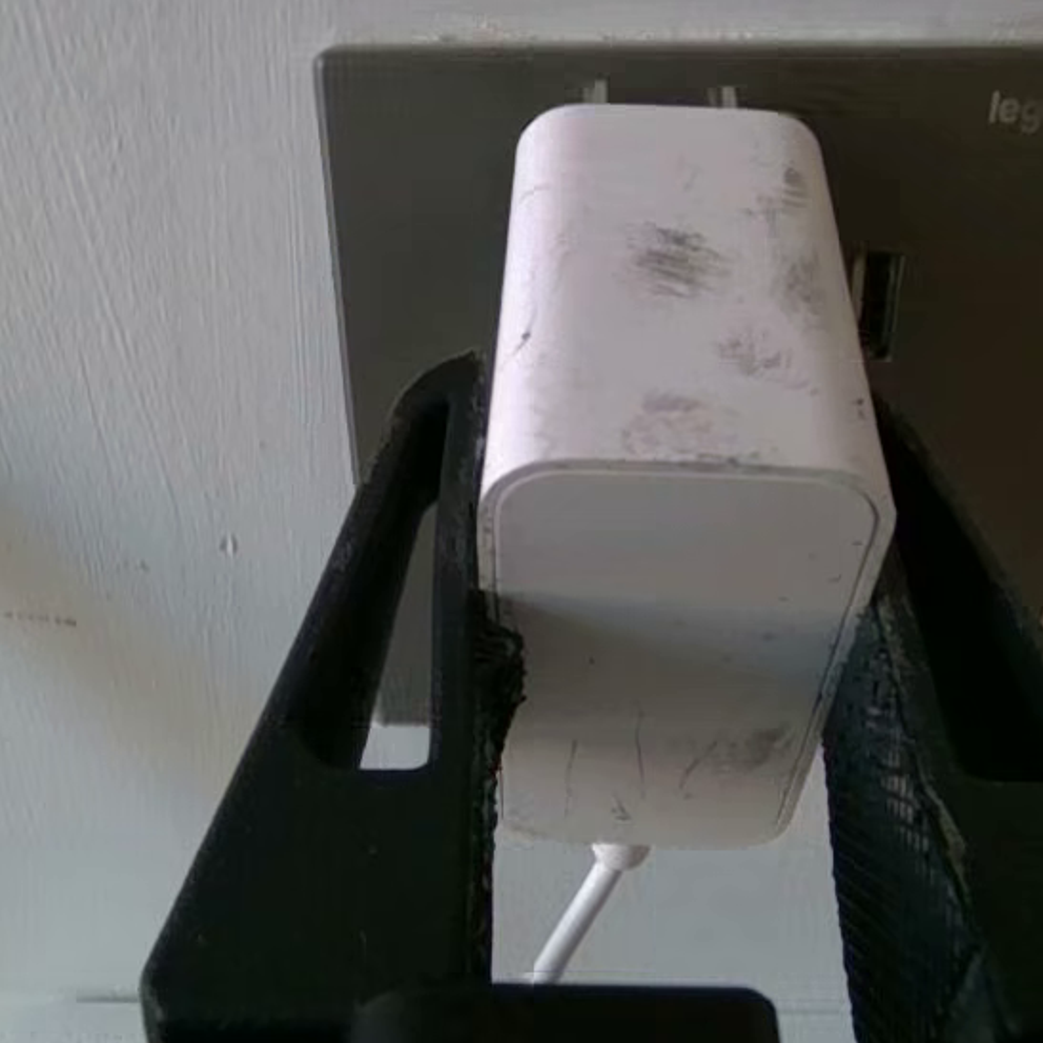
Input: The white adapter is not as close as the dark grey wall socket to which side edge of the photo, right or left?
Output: Right.
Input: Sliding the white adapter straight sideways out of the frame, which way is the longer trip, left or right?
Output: Left.
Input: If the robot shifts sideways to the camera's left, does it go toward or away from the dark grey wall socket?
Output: Away from.
